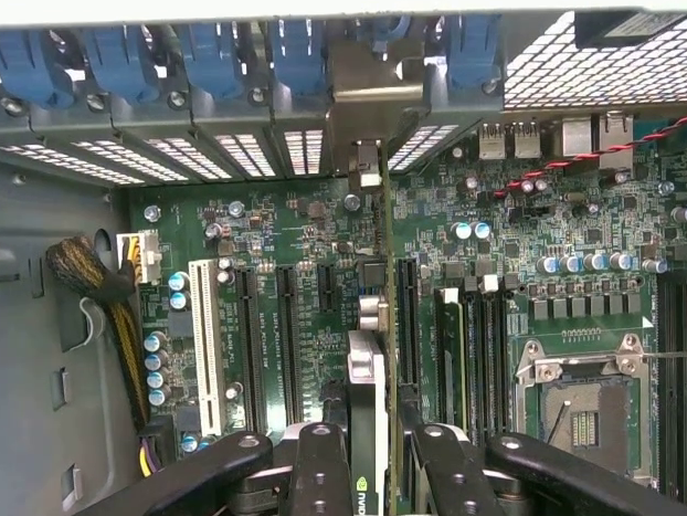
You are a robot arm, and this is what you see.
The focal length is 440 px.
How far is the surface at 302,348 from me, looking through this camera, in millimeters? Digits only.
223

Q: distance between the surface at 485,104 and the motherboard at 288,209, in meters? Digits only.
0.124

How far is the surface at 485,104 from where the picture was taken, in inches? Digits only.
4.6

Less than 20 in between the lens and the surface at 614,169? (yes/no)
yes

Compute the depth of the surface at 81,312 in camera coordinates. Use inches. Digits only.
6.9

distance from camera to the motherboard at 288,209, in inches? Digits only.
8.7

